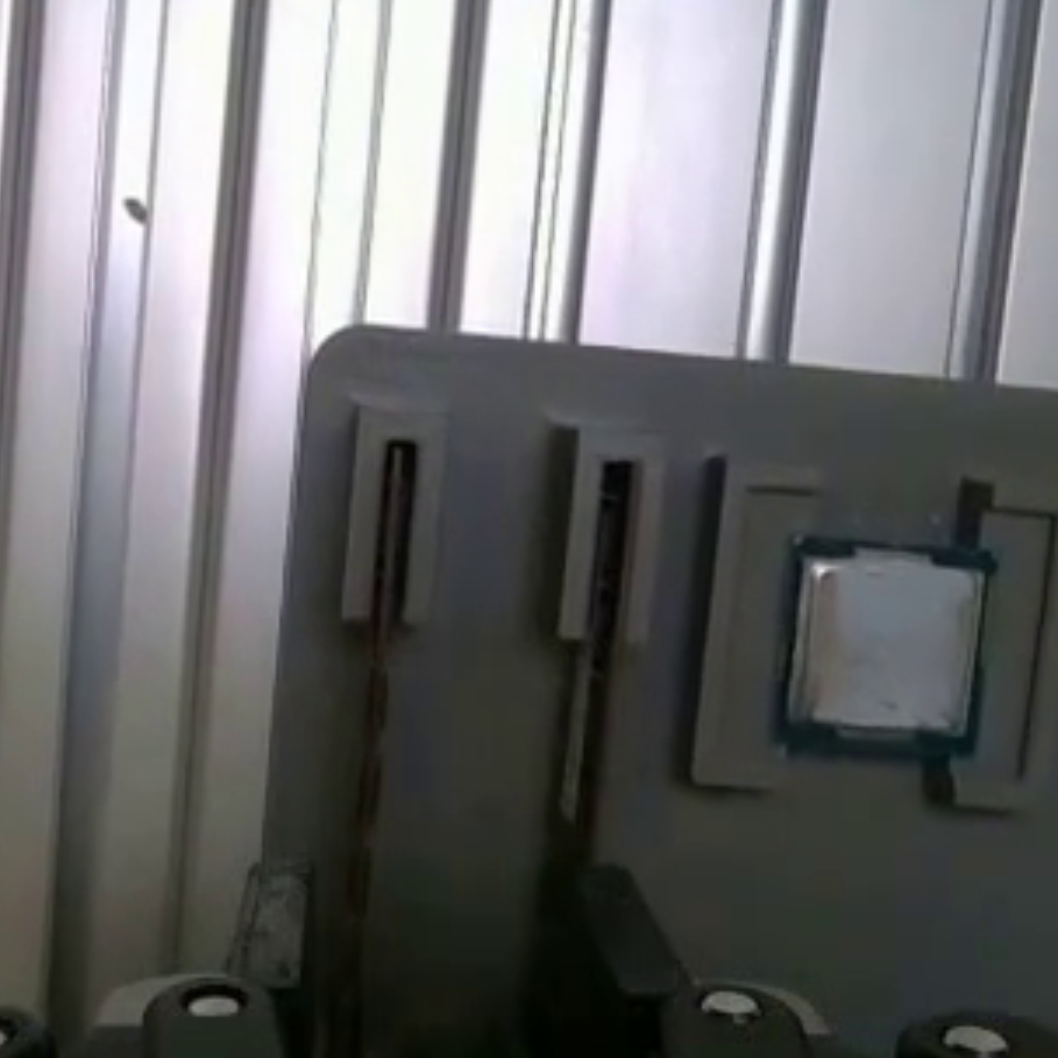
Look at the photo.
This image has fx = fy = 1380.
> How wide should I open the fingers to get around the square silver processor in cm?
~3.2 cm
